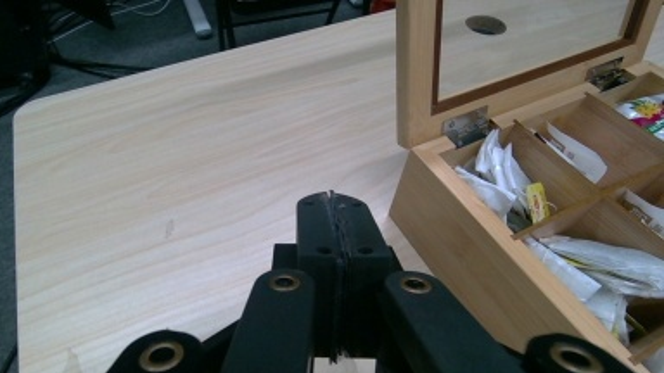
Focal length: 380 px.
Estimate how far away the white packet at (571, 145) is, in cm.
25.2
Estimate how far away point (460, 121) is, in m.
0.250
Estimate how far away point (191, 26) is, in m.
1.696
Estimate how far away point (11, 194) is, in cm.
111.0
